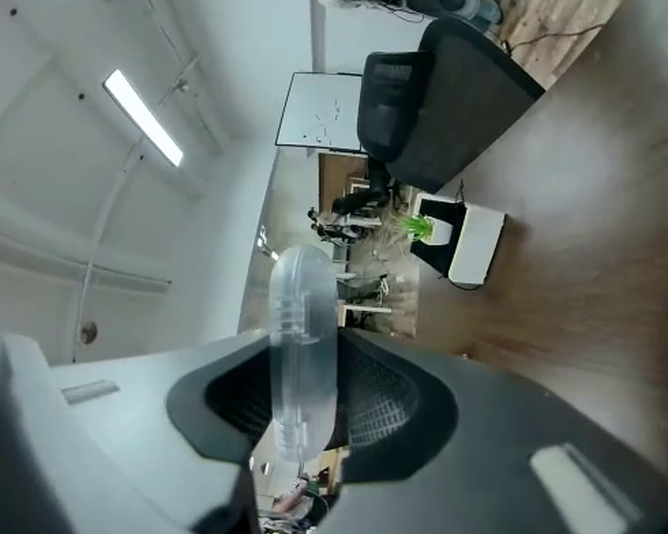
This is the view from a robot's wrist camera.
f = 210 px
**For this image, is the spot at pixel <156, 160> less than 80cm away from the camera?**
Nope

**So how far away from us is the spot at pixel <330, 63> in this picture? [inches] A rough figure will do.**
About 71in from the camera.

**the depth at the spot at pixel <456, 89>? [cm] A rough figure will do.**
33cm or so.

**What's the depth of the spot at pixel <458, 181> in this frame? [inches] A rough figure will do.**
Around 18in.

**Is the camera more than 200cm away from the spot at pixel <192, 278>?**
Yep

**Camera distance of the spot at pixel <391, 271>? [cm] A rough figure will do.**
Its depth is about 315cm.

